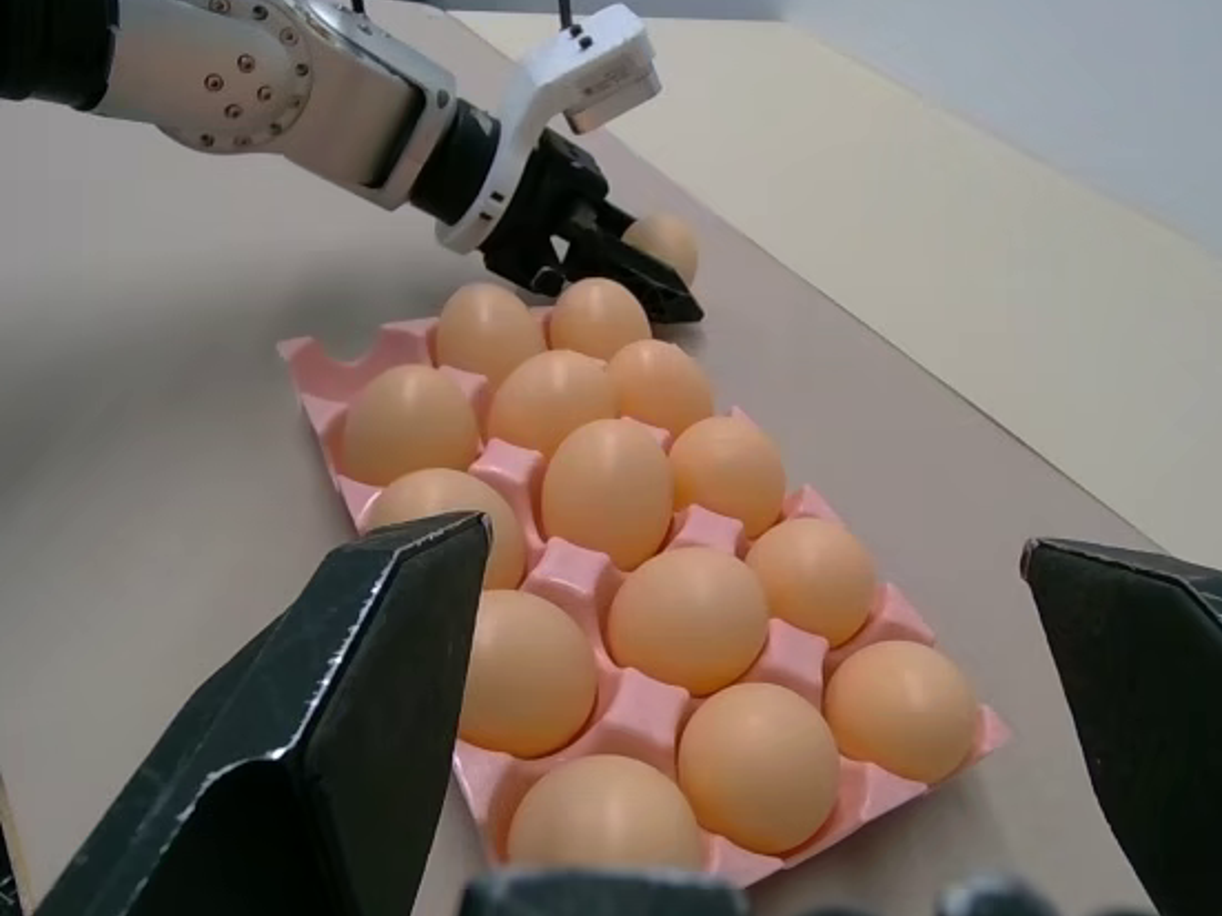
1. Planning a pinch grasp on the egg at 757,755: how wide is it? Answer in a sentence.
A gripper closing on the egg at 757,755 needs an opening of about 40 mm.
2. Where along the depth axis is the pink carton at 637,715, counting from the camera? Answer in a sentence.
The pink carton at 637,715 sits 214 mm from the camera.
